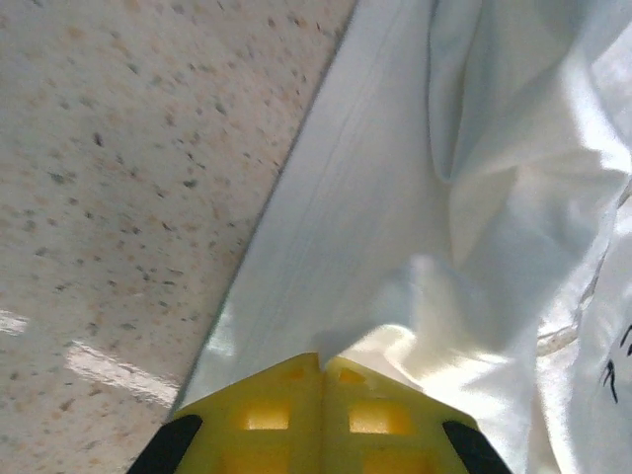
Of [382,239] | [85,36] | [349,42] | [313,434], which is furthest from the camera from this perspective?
[382,239]

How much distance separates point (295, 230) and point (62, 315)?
0.079 meters

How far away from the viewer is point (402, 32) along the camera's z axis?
0.141 metres

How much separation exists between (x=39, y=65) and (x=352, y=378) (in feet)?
0.374

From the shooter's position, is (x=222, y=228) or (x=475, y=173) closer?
(x=222, y=228)

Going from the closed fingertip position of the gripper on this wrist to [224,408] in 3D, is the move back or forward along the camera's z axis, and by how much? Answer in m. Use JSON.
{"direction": "back", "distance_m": 0.026}

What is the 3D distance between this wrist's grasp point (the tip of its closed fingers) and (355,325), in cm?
6.8

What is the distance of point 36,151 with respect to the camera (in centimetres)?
10.6

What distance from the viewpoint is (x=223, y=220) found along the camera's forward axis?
0.130 m

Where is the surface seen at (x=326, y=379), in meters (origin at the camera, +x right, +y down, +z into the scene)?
(0.002, 0.029, 0.077)

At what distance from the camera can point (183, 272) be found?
129 millimetres

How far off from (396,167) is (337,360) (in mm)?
91

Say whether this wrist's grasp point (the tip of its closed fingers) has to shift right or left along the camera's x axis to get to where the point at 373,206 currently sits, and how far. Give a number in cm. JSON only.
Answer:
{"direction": "right", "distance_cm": 2.2}

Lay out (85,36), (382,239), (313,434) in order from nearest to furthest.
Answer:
(313,434), (85,36), (382,239)

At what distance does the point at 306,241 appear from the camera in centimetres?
14.4

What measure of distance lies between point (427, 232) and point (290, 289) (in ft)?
0.210

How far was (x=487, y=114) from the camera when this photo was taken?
14.7 centimetres

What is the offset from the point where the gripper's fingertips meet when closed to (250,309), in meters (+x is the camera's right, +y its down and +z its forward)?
(-0.025, -0.008, 0.048)

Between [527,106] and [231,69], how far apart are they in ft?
0.344

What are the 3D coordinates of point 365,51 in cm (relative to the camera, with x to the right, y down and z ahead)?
(1.8, -6.6, 13.7)

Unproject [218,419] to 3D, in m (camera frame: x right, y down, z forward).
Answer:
(-0.016, 0.030, 0.064)

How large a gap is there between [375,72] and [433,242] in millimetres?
74

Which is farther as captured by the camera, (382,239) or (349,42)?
(382,239)

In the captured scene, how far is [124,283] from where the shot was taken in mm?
122

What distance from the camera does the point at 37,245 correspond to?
0.364 feet

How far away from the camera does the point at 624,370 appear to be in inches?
9.63

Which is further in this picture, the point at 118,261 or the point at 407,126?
the point at 407,126
